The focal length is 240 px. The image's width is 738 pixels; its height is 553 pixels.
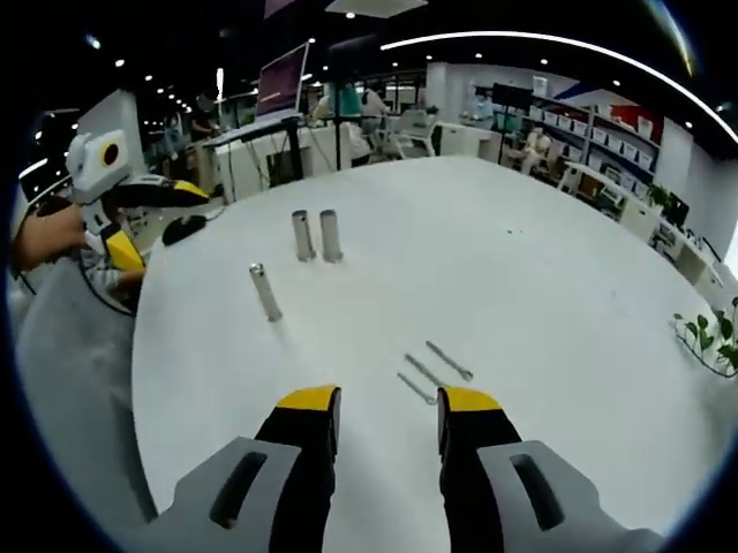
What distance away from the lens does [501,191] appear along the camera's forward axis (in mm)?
563

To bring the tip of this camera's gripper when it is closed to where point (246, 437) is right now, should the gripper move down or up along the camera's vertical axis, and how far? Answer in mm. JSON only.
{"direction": "down", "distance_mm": 55}

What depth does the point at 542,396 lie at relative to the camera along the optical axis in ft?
0.532

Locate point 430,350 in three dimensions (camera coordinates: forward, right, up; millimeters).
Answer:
(206, 43, -61)

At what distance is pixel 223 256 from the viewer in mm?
314

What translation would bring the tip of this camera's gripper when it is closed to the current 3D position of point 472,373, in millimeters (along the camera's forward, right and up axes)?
(60, 72, -16)

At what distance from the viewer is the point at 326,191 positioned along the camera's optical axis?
0.505m

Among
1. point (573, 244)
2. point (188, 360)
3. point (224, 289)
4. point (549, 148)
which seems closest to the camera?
point (188, 360)

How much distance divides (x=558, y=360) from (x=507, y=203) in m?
0.423

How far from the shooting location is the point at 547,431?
0.137m

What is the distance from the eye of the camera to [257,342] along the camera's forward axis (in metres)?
0.205

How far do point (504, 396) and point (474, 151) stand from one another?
12.059 ft

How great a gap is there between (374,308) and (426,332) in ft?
0.190

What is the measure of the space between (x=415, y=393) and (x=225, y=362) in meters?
0.172

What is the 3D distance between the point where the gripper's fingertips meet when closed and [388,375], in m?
0.064

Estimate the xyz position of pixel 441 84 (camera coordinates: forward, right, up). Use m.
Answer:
(4.167, 1.379, 4.562)

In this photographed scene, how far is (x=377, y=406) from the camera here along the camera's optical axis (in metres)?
0.167

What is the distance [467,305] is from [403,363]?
3.93 inches

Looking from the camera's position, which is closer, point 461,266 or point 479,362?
point 479,362

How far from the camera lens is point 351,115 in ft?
5.115

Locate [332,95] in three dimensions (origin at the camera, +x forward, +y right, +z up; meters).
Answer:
(1.455, -0.376, 1.441)

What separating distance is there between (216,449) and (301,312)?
0.520 ft

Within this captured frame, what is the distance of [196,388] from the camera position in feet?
0.517

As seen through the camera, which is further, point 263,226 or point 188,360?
point 263,226

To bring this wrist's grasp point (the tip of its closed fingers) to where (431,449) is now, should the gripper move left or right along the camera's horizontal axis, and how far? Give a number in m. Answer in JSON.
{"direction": "right", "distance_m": 0.031}

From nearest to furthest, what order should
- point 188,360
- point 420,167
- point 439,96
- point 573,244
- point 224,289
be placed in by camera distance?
point 188,360 < point 224,289 < point 573,244 < point 420,167 < point 439,96

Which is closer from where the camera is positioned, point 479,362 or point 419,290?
point 479,362
